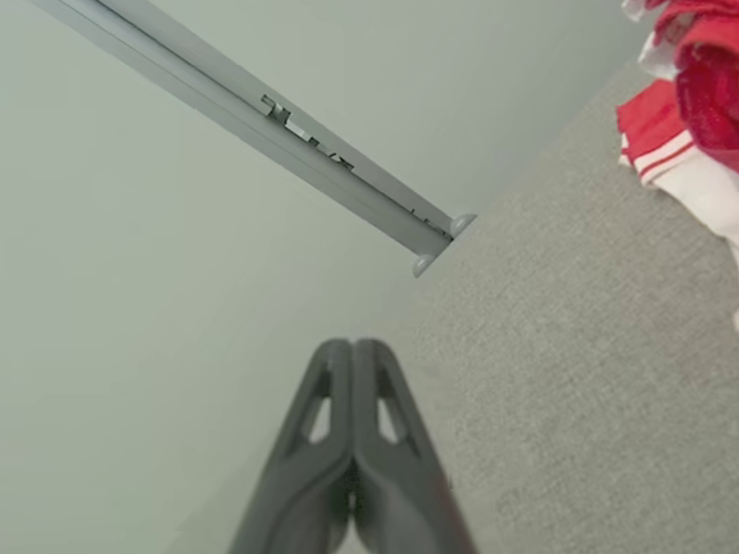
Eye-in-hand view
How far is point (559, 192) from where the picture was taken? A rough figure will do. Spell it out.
Thirty-six centimetres.
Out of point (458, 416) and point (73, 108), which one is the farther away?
Point (73, 108).
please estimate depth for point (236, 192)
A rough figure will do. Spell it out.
Seventy-six centimetres.
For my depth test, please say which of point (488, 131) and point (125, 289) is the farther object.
Point (125, 289).
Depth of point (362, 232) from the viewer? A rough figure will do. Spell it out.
Seventy-nine centimetres.
